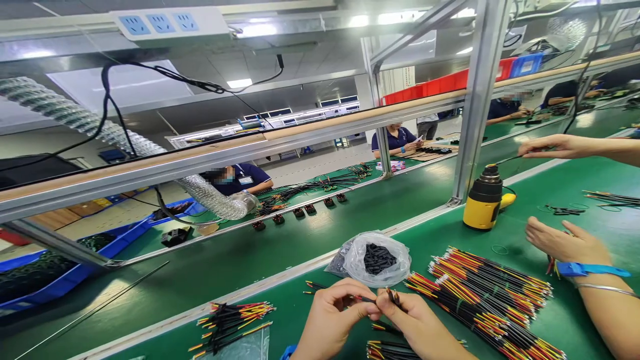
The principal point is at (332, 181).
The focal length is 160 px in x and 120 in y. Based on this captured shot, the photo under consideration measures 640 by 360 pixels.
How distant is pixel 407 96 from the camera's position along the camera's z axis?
0.633 meters

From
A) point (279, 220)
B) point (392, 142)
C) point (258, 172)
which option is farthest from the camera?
point (392, 142)

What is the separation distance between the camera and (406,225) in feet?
1.901

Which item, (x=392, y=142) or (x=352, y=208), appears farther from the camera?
(x=392, y=142)

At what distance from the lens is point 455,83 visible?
475 millimetres

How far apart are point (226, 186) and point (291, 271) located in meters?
0.966

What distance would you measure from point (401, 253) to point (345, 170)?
0.930 meters

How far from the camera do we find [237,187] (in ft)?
3.902

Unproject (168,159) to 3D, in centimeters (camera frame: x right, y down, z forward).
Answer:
(-30.0, -5.3, 29.0)

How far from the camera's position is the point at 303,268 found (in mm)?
505

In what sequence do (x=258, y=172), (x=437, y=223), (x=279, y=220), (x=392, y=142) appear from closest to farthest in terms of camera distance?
1. (x=437, y=223)
2. (x=279, y=220)
3. (x=258, y=172)
4. (x=392, y=142)

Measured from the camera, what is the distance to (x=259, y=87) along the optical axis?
869 millimetres

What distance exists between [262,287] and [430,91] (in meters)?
0.995

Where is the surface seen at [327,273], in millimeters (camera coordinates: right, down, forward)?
(-16, 358, 461)

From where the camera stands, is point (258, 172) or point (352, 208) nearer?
point (352, 208)

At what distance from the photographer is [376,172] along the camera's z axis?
1128 millimetres

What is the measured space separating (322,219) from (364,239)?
0.386 meters

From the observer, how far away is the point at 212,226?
0.861 m

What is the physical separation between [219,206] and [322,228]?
44.9 centimetres

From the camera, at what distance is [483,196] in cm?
43.3

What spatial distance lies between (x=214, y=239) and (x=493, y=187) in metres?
1.158

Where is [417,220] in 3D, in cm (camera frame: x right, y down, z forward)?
(31.3, 19.4, 58.9)
